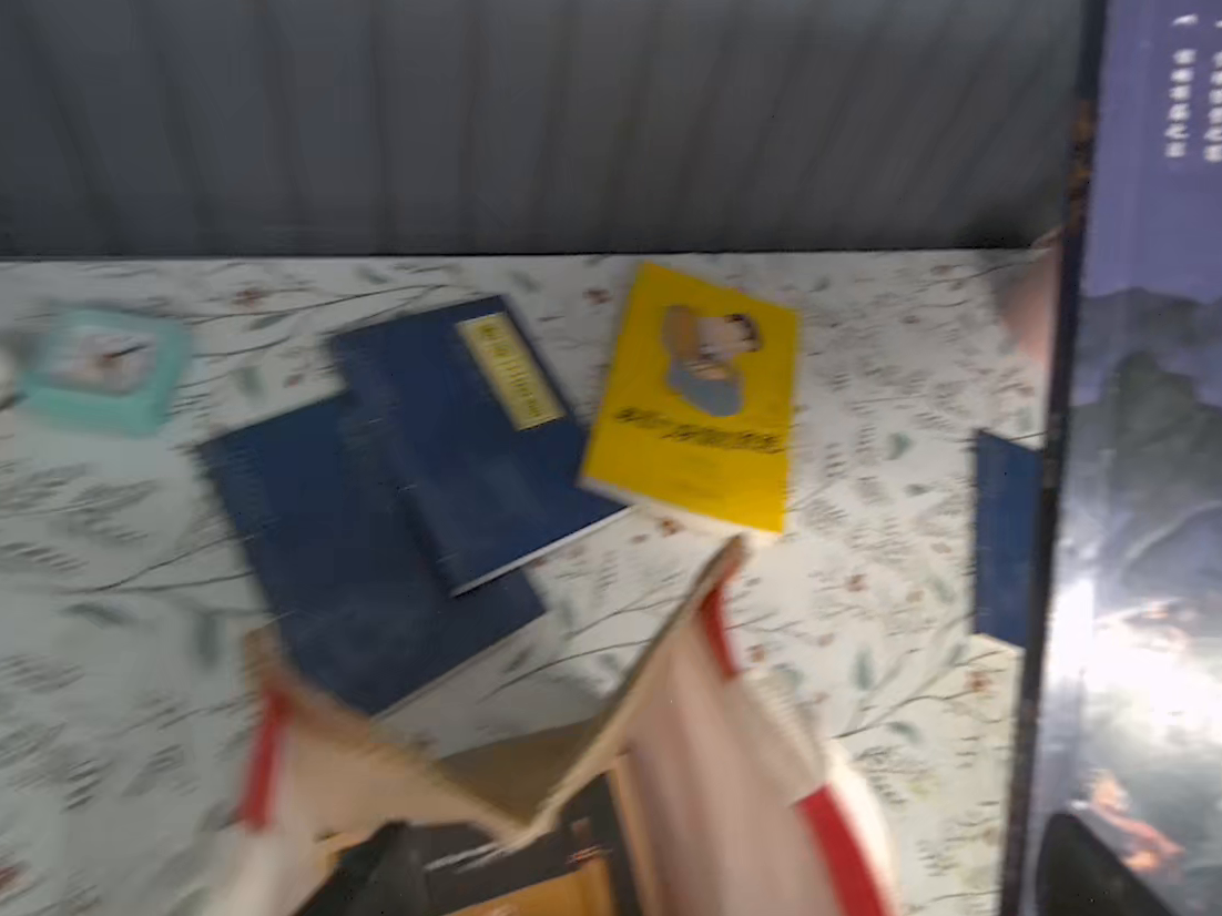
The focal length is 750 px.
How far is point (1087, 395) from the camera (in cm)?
15.5
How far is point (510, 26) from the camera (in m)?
0.465
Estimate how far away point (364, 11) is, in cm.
43.1
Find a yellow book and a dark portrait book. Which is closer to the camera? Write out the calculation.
Yellow book: pixel (691, 429), depth ≈ 54.2 cm
Dark portrait book: pixel (476, 429), depth ≈ 48.8 cm
Depths: 48.8 < 54.2
Closer: dark portrait book
